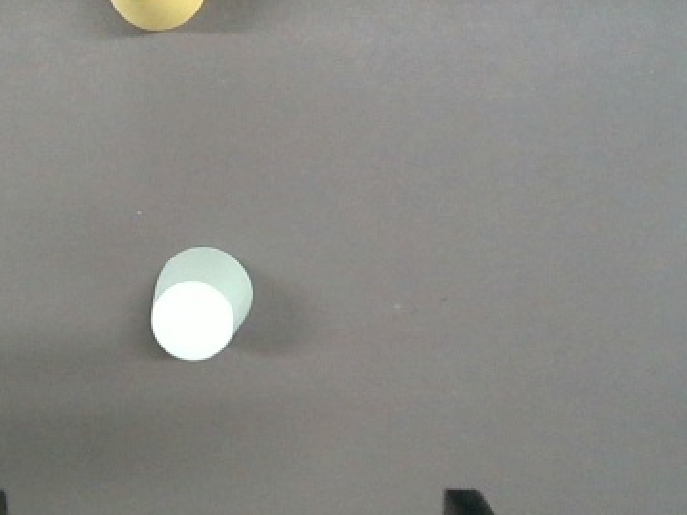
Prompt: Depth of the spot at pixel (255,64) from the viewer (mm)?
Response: It's 555 mm away.

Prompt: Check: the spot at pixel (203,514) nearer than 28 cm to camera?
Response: no

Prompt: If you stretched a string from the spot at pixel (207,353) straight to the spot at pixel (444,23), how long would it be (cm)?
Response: ~29.9 cm

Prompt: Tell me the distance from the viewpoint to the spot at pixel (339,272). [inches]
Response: Depth: 23.2 in.

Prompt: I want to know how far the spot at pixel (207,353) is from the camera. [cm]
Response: 50.0 cm or so.

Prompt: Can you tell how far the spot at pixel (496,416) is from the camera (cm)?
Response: Somewhere near 62.4 cm.

